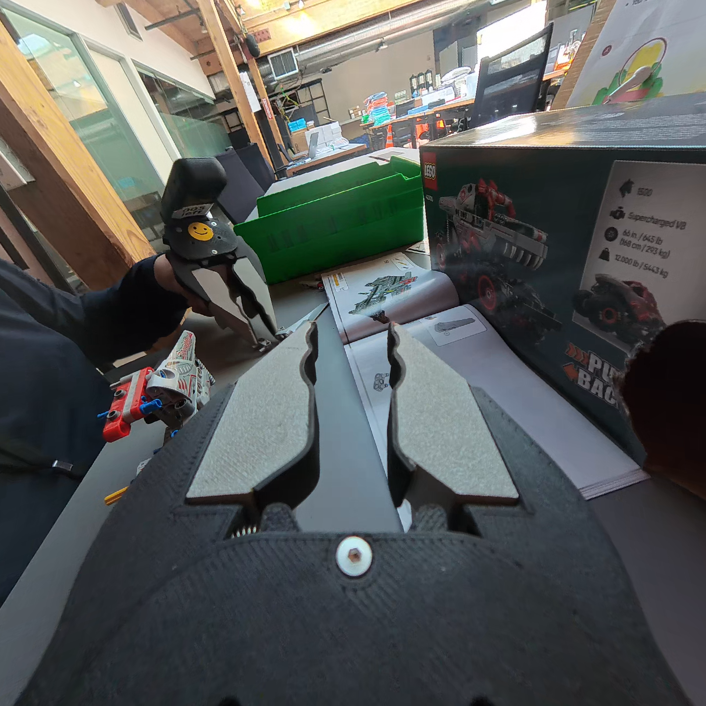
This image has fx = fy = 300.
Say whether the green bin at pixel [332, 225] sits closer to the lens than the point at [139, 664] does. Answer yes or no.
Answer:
No
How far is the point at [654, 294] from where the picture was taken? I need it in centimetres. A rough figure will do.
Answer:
12 cm
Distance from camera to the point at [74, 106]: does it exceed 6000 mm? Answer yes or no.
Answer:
No
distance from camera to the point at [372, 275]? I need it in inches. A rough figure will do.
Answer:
16 in
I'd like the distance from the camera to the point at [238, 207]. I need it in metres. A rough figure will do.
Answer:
1.31 m
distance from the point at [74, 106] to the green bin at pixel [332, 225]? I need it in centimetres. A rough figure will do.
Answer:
458 cm
